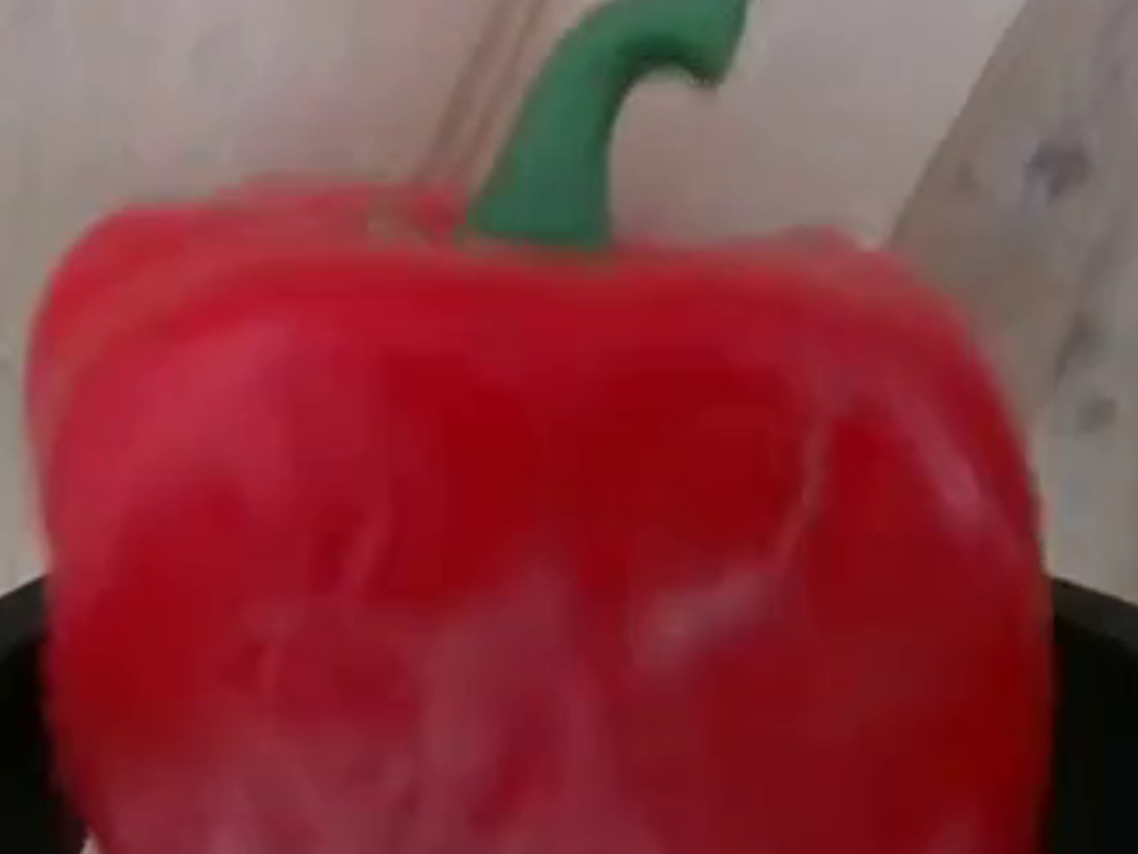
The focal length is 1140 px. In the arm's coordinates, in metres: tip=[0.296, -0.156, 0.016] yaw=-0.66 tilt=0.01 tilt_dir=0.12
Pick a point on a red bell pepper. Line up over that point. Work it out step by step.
Red bell pepper: at (551, 554)
Where the gripper would land: (523, 588)
Error right in the image: about -0.002 m
Error up in the image: about 0.021 m
Image right, in the arm's axes = (cos(yaw), sin(yaw)) = (cos(-0.66), sin(-0.66)) = (0.790, -0.613)
Image up, in the arm's axes = (-sin(yaw), cos(yaw)) = (0.613, 0.790)
Move = error right * image right + error up * image up = -0.002 * (0.790, -0.613) + 0.021 * (0.613, 0.790) = (0.011, 0.018) m
Target = tip + move = (0.296, -0.156) + (0.011, 0.018) = (0.307, -0.138) m
Length of the move = sqrt(0.011^2 + 0.018^2) = 0.021 m
Lined up before the move (within 0.02 m)? 0.021 >= 0.02, so no
